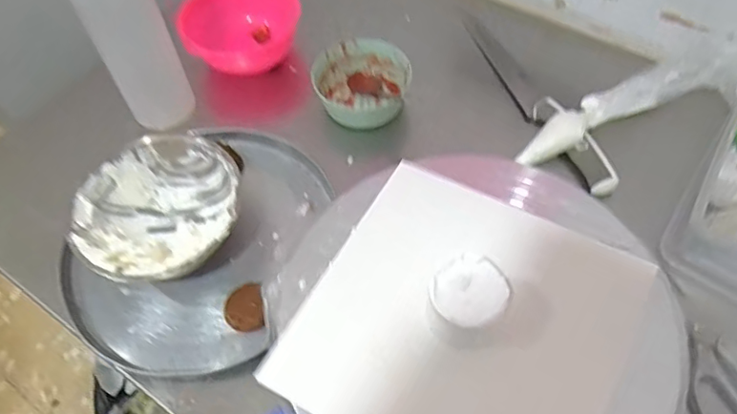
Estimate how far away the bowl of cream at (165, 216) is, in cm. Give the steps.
Endpoints: (71, 209), (237, 209)
True span ≈ 17.0 cm
Span in the image = 237 − 71 = 166 px
Focal length ≈ 570 px
Depth = focal length × true span / span in the image = 570 × 17.0 / 166 = 58.4 cm
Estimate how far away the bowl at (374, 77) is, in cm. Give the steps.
Endpoints: (310, 80), (411, 80)
True span ≈ 12.7 cm
Span in the image = 411 − 310 = 101 px
Depth = focal length × true span / span in the image = 570 × 12.7 / 101 = 71.7 cm
